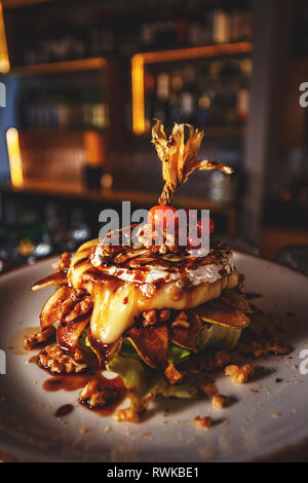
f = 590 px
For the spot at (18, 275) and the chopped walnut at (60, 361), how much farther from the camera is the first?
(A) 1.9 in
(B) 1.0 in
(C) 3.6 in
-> C
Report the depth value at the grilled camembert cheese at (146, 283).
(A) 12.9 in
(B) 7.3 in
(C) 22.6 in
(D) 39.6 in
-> A
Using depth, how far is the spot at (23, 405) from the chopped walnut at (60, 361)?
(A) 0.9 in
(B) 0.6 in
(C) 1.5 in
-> C
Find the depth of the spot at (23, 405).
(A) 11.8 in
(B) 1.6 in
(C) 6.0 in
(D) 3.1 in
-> A
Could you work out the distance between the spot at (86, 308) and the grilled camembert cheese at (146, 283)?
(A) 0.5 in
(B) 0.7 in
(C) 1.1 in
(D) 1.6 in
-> D
